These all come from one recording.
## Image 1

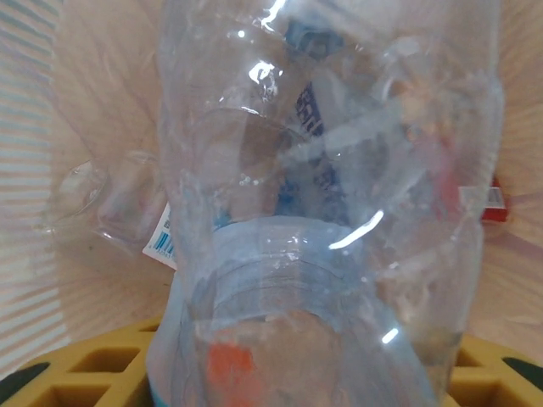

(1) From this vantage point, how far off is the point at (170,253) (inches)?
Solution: The point at (170,253) sits about 5.5 inches away.
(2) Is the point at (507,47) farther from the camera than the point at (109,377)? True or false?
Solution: True.
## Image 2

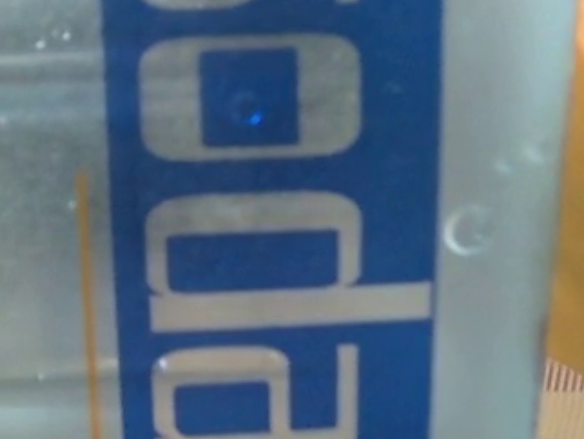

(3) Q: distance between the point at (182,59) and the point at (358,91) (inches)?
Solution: Close to 0.4 inches.
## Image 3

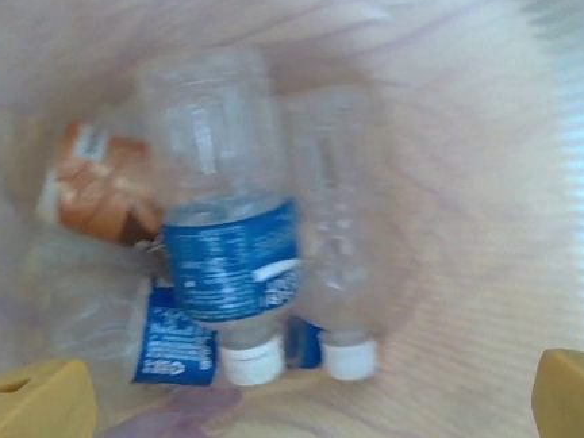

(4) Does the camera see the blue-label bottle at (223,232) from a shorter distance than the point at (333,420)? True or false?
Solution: True.
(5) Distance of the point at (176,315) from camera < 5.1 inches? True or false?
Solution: False.
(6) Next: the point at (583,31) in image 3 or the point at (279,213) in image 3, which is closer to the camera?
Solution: The point at (583,31) in image 3, by the look of it.
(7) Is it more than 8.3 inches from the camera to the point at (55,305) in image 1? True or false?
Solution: False.
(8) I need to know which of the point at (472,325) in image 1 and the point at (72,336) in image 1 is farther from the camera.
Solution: the point at (472,325) in image 1
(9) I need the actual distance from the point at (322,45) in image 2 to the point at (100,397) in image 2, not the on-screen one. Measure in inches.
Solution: Roughly 1.0 inches.
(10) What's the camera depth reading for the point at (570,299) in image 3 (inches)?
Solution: Approximately 7.9 inches.
